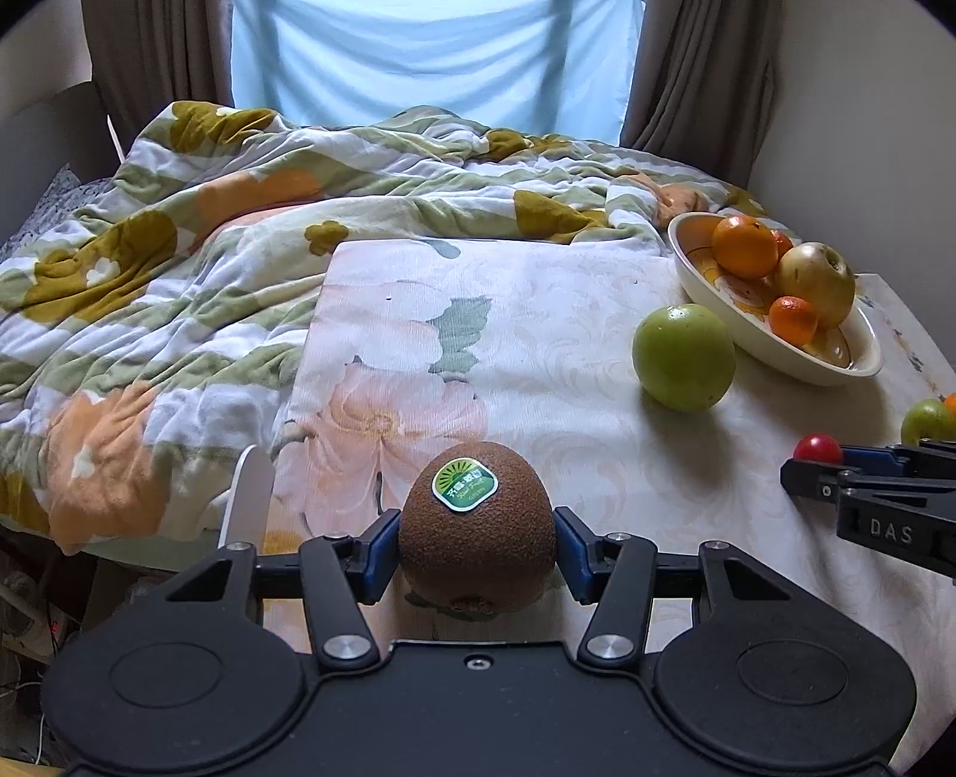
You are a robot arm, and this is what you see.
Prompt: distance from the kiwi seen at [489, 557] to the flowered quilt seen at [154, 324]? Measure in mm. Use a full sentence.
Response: Measured in 3D, the distance from the kiwi seen at [489, 557] to the flowered quilt seen at [154, 324] is 630 mm.

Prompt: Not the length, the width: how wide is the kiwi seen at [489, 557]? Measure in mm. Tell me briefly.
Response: The kiwi seen at [489, 557] is roughly 45 mm across.

